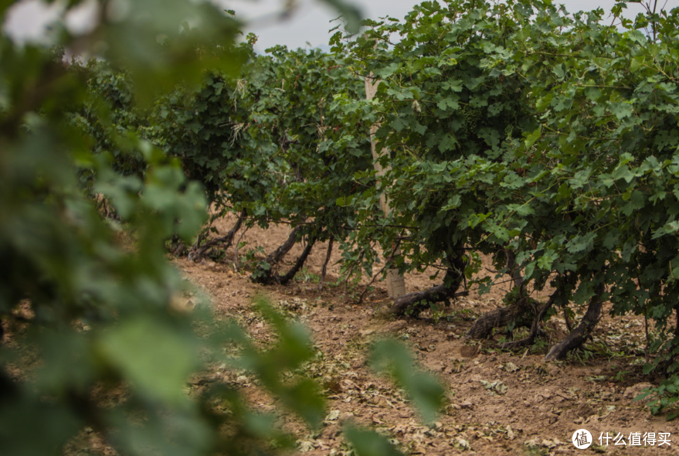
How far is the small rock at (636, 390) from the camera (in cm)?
641.4
